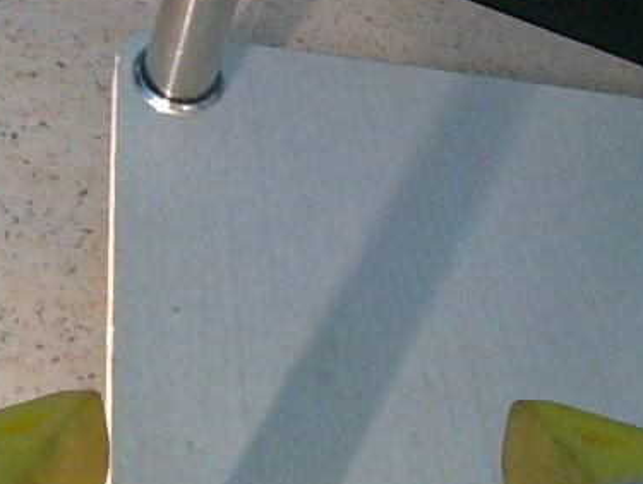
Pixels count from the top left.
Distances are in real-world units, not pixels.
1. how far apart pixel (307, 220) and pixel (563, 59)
27.2 centimeters
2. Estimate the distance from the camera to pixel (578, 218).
25.8 centimeters
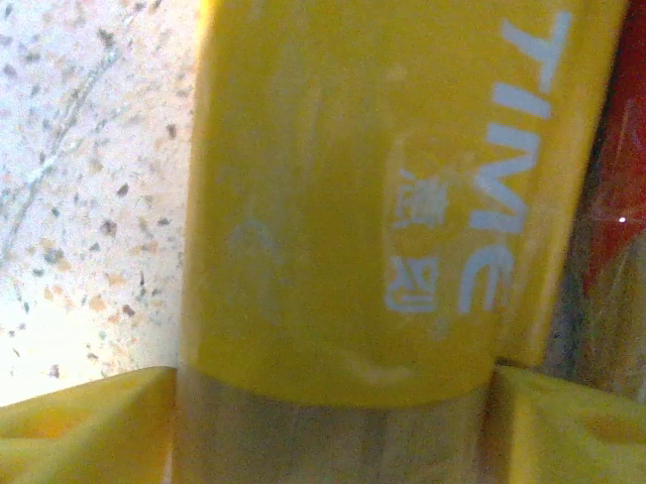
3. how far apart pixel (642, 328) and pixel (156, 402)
9.7 centimeters
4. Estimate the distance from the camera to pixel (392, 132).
6.1 centimeters
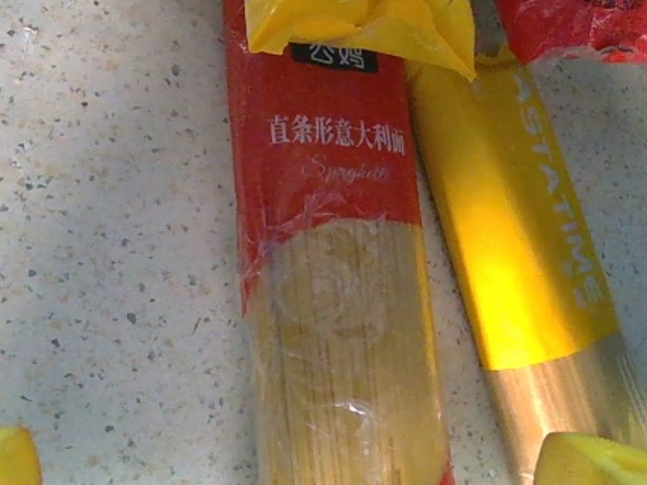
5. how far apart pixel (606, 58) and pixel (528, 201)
6.4 centimeters
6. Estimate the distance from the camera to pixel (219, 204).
23.8 centimeters
